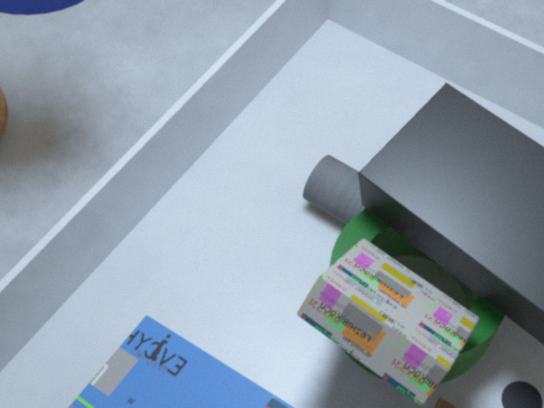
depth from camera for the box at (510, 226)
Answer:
Around 19 inches.
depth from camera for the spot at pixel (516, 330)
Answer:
Around 22 inches.
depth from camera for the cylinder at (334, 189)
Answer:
Around 23 inches.
